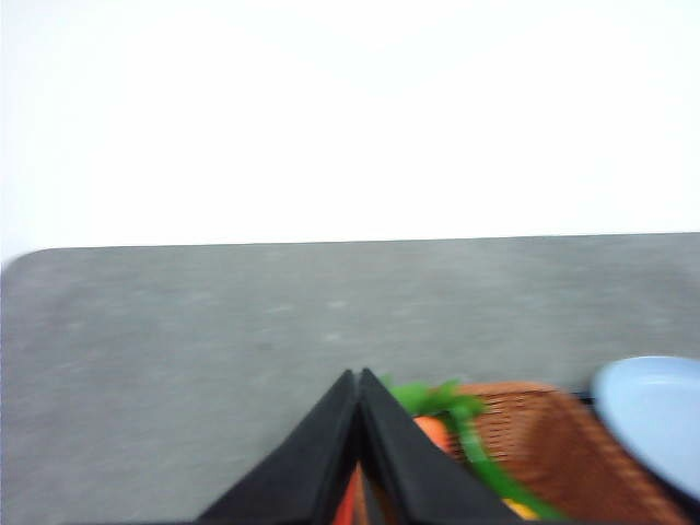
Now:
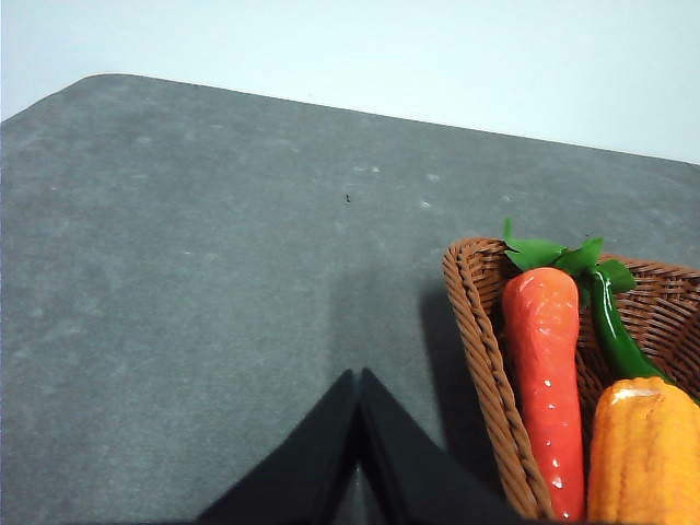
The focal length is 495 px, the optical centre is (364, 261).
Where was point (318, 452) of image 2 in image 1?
on the gripper
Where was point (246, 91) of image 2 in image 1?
[162, 244]
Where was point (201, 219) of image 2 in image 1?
[138, 404]
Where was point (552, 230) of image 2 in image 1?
[437, 338]
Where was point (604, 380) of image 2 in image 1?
hidden
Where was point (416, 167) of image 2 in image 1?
[321, 297]
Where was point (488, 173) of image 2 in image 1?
[383, 288]
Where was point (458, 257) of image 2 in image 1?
hidden
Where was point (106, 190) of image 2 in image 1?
[49, 394]
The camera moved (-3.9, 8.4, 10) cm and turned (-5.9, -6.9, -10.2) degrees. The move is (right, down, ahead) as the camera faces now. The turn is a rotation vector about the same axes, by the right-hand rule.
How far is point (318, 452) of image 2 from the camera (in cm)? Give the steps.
Match in image 1: it moves with the camera, so can't triangulate
Depth ~ 8.6 cm
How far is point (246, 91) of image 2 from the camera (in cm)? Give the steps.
Match in image 1: (162, 244)
Lens distortion: small
Corrected for the turn = (162, 244) rotated by (5.9, 6.9, 10.2) degrees = (237, 165)
Disparity in y = 165 - 91 = 74 px
Pixels from centre = 165 - 261 = -96 px
Depth = (focal length * move down - pixels from centre * move ahead) / disparity = (495 * 8.4 - (-96) * 10) / 74 = (4158 - (-960)) / 74 = 5118 / 74 = 69.2 cm
